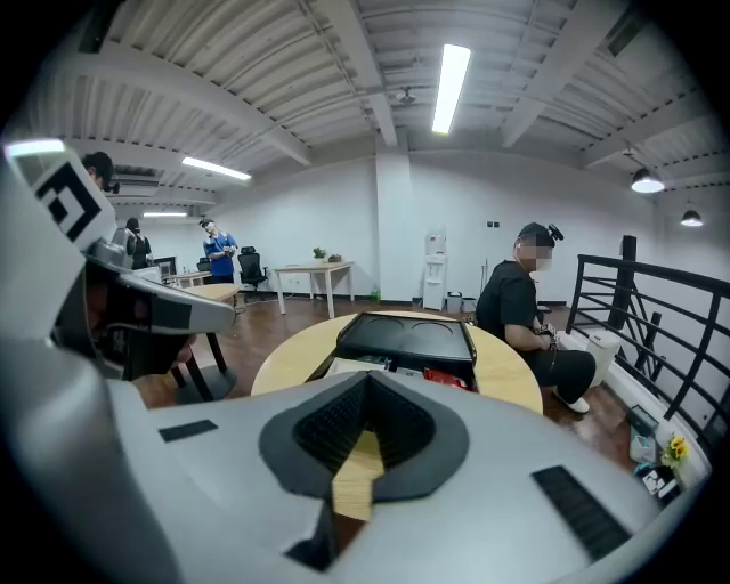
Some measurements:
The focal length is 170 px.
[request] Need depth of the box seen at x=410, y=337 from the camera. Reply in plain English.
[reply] In this image, the depth of the box seen at x=410, y=337 is roughly 31.4 cm.
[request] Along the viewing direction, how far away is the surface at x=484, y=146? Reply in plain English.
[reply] From where the picture was taken, the surface at x=484, y=146 is about 189.3 cm away.
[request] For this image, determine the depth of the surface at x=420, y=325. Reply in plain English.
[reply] Looking through the camera, the surface at x=420, y=325 is about 35.2 cm away.
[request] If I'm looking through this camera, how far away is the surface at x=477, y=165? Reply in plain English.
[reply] The distance from the camera to the surface at x=477, y=165 is 206.3 cm.
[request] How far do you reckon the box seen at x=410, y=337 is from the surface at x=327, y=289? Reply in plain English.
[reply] The real-world distance between the box seen at x=410, y=337 and the surface at x=327, y=289 is approximately 203.9 cm.
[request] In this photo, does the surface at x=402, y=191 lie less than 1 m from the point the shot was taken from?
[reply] no
